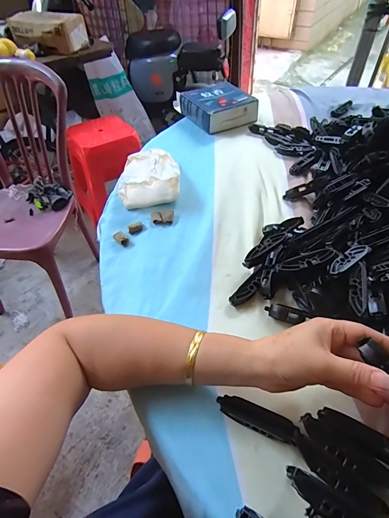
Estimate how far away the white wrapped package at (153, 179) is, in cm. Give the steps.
Edge pixels: (118, 180), (180, 180)
Real span ≈ 11.1 cm
Apparent span = 180 - 118 = 62 px
Focal length ≈ 310 px
Depth = focal length · real span / apparent span = 310 · 11.1 / 62 = 55.5 cm
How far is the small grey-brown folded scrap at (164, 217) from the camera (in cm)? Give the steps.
Edge pixels: (151, 217), (174, 217)
Real span ≈ 3.8 cm
Apparent span = 174 - 151 = 23 px
Depth = focal length · real span / apparent span = 310 · 3.8 / 23 = 51.2 cm
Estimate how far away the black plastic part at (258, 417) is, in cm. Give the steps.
Edge pixels: (216, 398), (297, 436)
Real span ≈ 8.7 cm
Apparent span = √((297 - 216)² + (436 - 398)²) = 89 px
Depth = focal length · real span / apparent span = 310 · 8.7 / 89 = 30.3 cm
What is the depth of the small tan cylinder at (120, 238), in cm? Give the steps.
Edge pixels: (115, 233), (127, 245)
Real span ≈ 2.8 cm
Apparent span = √((127 - 115)² + (245 - 233)²) = 17 px
Depth = focal length · real span / apparent span = 310 · 2.8 / 17 = 51.1 cm
